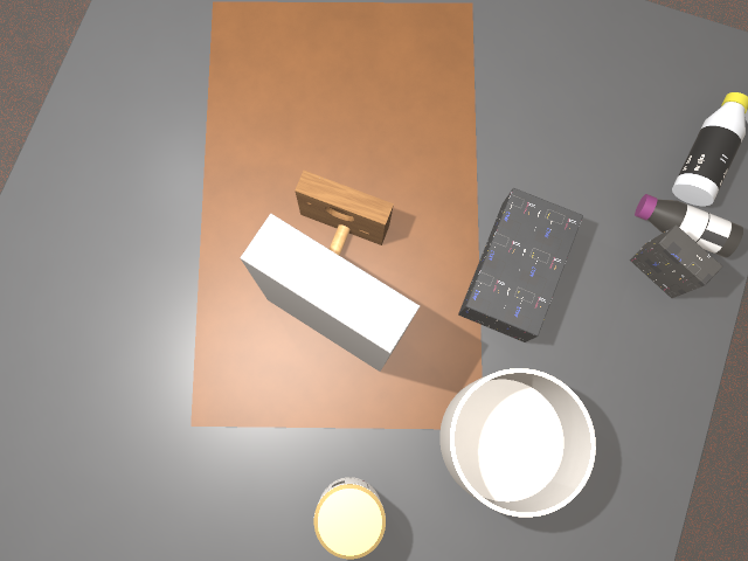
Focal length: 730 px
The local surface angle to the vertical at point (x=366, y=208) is 90 degrees.
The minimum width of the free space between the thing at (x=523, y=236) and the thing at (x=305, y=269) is 0.073 meters.
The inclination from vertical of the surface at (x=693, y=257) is 90 degrees.
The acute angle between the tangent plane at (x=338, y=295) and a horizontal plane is 0 degrees.
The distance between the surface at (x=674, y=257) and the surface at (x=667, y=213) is 0.085 meters.
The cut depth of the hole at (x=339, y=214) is 0.006 meters.
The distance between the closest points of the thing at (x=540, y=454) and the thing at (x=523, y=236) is 0.043 meters.
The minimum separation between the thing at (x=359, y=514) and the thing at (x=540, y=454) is 0.086 meters.
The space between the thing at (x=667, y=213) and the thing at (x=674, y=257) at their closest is 0.016 meters.
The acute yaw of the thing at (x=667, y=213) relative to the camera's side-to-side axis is 23 degrees.
